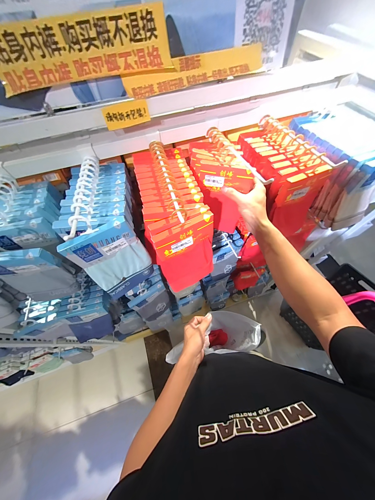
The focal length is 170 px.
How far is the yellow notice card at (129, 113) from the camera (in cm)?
36.6
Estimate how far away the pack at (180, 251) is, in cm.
37.4
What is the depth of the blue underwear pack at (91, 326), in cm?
55.9
